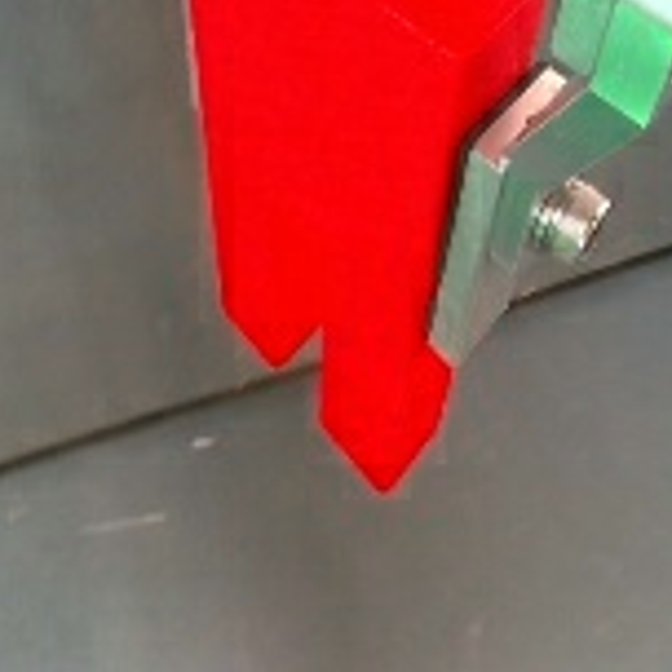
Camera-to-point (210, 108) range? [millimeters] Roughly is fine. 151 mm
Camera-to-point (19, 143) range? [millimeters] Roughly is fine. 224 mm
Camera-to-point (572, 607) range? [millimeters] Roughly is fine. 247 mm
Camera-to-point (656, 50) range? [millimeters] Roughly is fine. 93 mm
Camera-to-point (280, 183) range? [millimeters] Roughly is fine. 148 mm
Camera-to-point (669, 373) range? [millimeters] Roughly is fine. 297 mm
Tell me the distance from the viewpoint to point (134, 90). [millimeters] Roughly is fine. 234 mm
